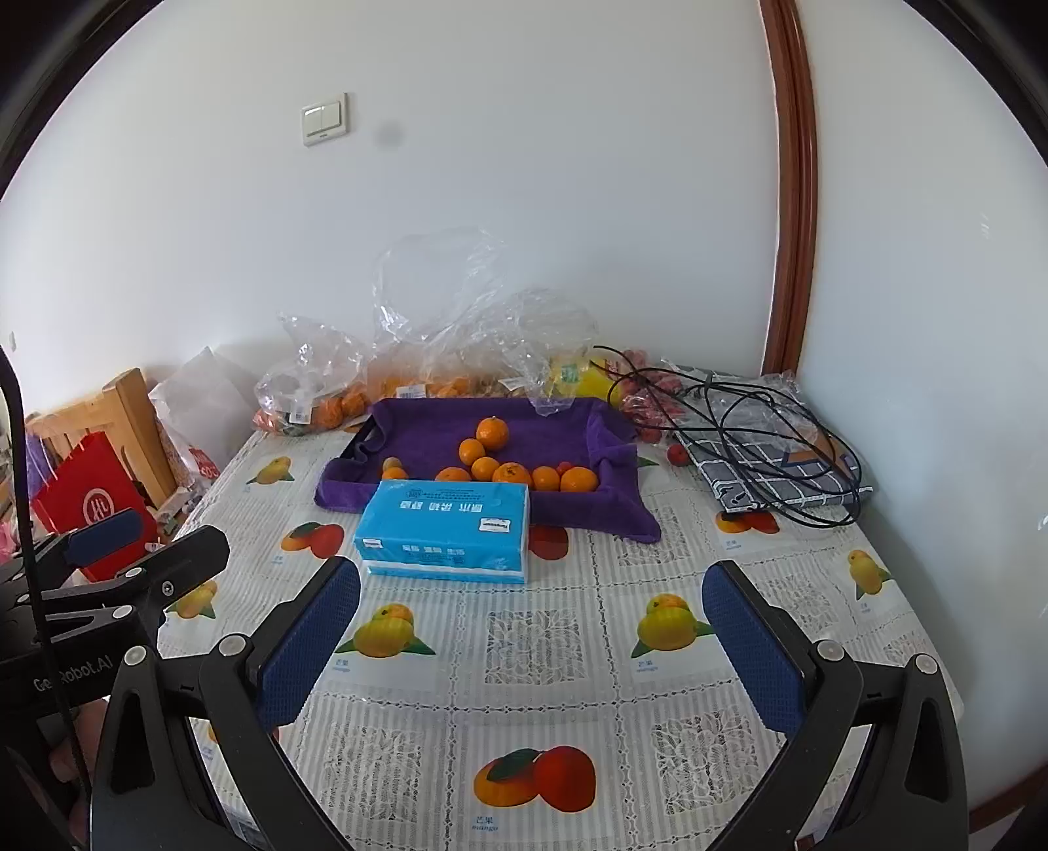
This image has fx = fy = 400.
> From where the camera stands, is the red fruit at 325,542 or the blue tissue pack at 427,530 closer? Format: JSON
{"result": "blue tissue pack"}
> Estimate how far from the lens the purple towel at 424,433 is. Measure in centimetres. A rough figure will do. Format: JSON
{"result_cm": 57}
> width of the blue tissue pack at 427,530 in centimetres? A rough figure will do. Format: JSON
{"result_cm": 9}
